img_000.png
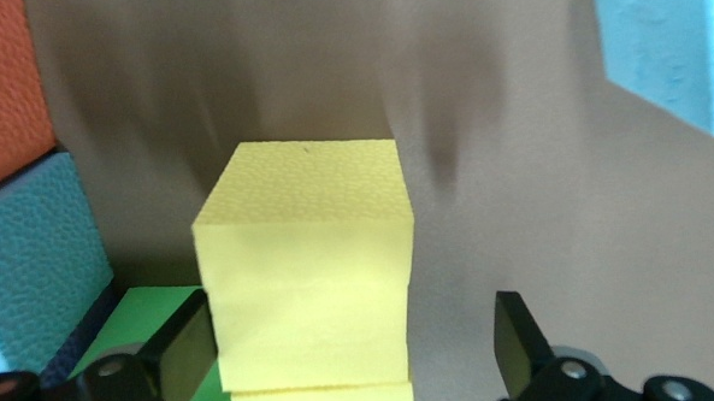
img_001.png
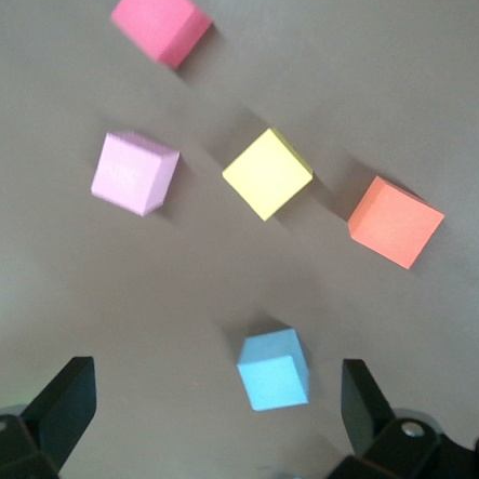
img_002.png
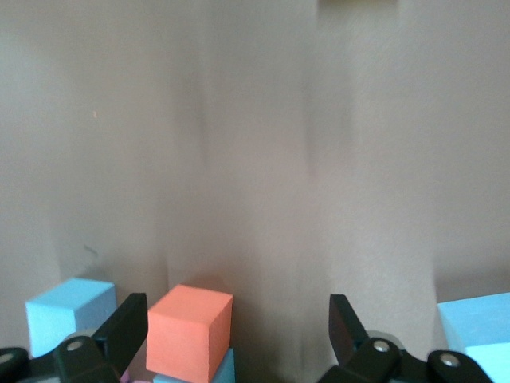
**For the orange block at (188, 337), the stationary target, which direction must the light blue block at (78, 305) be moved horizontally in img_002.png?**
right

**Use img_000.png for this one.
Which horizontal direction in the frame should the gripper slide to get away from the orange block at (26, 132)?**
right

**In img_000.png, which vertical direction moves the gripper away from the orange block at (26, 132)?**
down

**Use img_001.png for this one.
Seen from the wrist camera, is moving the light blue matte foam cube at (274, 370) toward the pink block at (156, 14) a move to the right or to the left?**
left

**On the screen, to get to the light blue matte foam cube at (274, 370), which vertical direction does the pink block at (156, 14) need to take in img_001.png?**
down

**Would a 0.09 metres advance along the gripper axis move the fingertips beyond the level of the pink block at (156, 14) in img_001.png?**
no

